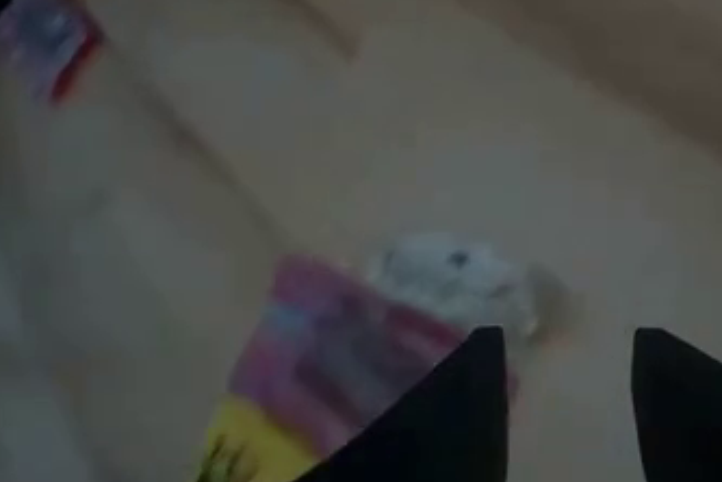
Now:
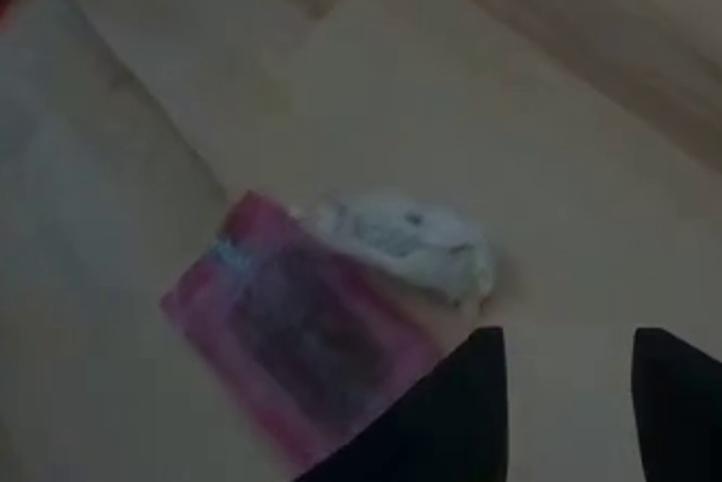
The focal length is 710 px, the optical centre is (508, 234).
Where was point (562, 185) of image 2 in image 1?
[600, 211]
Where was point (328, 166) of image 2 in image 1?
[373, 208]
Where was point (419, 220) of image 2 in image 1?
[463, 261]
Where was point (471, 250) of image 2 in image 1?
[513, 291]
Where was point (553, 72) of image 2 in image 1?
[581, 91]
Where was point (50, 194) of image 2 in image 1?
[132, 253]
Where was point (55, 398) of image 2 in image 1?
[158, 448]
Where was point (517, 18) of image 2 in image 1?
[539, 37]
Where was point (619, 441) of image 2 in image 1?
hidden
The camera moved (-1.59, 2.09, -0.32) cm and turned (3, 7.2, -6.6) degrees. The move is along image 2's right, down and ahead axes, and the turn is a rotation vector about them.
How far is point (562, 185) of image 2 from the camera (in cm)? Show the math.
In image 1: (600, 211)
Lens distortion: small
Without the rotation = (600, 211) rotated by (-3, -7.2, 6.6) degrees = (510, 254)
Parallax in y = 254 - 185 = 69 px
Pixels from centre = 254 - 234 = 20 px
Depth = (focal length · move down - pixels from centre · move ahead) / parallax = (710 · 2.09 - 20 · (-0.32)) / 69 = (1483.9 - (-6.4)) / 69 = 1490.3 / 69 = 21.6 cm
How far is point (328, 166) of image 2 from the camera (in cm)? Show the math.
In image 1: (373, 208)
Lens distortion: small
Without the rotation = (373, 208) rotated by (-3, -7.2, 6.6) degrees = (280, 224)
Parallax in y = 224 - 166 = 58 px
Pixels from centre = 224 - 234 = -10 px
Depth = (focal length · move down - pixels from centre · move ahead) / parallax = (710 · 2.09 - (-10) · (-0.32)) / 58 = (1483.9 - 3.2) / 58 = 1480.7 / 58 = 25.5 cm
